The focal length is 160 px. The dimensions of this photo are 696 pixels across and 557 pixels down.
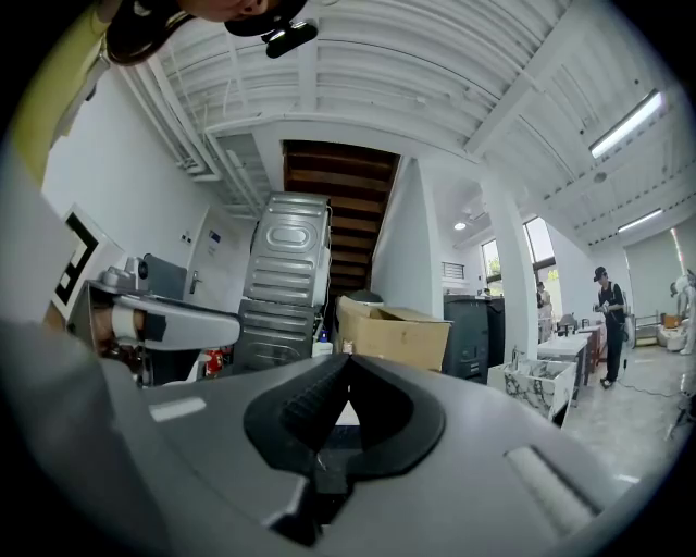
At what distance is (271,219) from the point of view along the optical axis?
1098 mm

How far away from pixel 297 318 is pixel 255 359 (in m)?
0.39

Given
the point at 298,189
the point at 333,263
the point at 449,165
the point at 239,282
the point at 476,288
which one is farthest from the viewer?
the point at 476,288

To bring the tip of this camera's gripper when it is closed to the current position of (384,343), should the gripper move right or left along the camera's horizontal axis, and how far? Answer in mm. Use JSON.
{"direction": "right", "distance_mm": 169}

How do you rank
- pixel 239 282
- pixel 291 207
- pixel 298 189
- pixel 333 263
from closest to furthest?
pixel 291 207 < pixel 298 189 < pixel 333 263 < pixel 239 282

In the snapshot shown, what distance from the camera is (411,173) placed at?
5.082ft

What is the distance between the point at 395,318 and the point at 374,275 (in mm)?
1799

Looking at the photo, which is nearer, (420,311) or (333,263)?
(420,311)

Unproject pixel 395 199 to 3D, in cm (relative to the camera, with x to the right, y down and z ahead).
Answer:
(58.1, -101.1, 203.0)

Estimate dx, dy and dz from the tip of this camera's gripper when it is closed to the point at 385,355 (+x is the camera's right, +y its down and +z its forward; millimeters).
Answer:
(176, 338, 653)

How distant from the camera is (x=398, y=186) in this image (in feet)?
6.39

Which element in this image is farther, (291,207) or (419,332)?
(291,207)

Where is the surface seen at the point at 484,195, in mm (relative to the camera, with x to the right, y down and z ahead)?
(1520, -923, 1470)

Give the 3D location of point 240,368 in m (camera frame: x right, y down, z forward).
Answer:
(-0.687, 0.575, 0.836)

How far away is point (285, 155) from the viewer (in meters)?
1.48

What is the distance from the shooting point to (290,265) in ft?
3.44

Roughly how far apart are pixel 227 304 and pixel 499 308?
4169mm

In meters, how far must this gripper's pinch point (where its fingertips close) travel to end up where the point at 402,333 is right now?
0.76

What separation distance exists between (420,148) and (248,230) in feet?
11.54

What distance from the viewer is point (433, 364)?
0.79 meters

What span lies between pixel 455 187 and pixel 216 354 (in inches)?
155.33

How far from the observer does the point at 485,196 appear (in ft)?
4.76

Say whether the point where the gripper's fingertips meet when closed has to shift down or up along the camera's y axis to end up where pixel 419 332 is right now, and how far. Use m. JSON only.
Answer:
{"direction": "down", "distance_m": 0.235}

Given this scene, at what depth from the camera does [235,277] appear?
2.98m

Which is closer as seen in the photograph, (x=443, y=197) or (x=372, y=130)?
(x=372, y=130)

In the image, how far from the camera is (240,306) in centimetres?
94.5

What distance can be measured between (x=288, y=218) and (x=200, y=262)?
2027 mm
